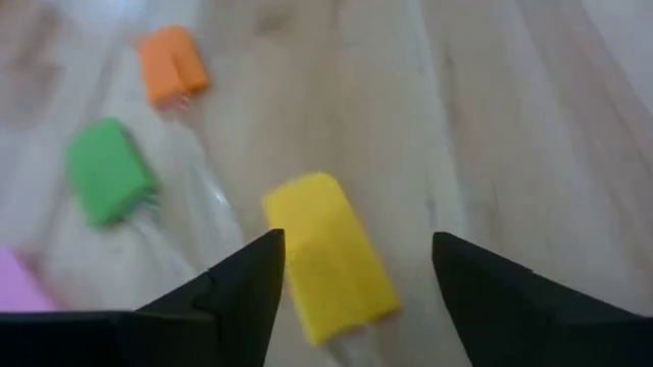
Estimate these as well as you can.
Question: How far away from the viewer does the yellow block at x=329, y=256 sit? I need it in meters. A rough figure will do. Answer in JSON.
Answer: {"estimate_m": 0.12}

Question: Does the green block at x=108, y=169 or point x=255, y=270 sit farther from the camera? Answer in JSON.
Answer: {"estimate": "green block at x=108, y=169"}

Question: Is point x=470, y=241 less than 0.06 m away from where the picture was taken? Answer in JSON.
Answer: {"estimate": false}

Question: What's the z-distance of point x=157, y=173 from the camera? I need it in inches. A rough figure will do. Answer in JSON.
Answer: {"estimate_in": 6}

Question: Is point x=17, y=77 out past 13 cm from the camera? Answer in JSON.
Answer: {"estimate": true}

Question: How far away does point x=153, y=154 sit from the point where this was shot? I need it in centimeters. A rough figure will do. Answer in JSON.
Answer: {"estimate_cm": 16}

